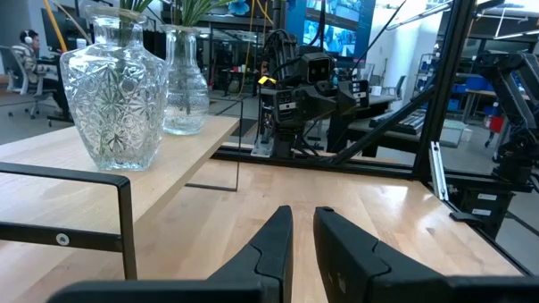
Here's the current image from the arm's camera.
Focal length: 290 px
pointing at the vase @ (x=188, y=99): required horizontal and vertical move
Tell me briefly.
You'd go 4.8 in left and 0.2 in up.
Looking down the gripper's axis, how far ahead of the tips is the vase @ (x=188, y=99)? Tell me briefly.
Close to 11.2 in.
